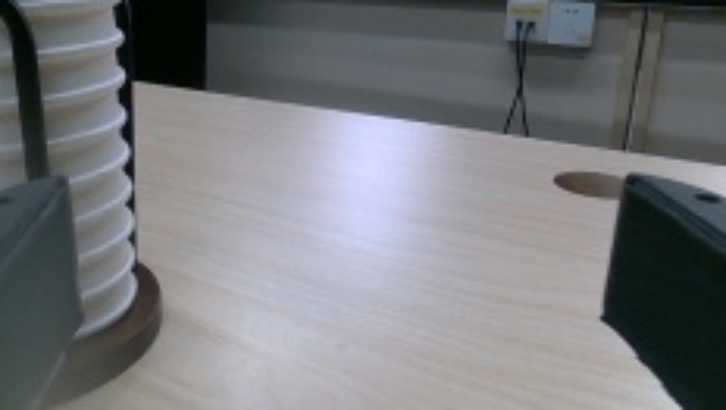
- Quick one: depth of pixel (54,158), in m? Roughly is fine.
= 0.20
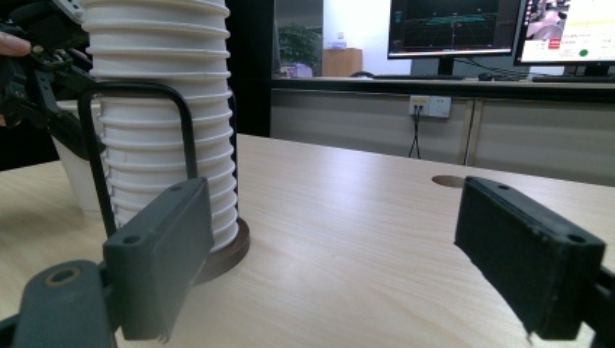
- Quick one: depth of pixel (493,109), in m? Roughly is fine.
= 1.24
